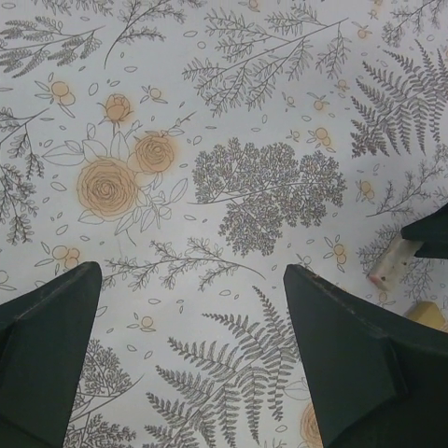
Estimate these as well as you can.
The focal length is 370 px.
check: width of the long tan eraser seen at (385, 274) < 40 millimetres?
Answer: yes
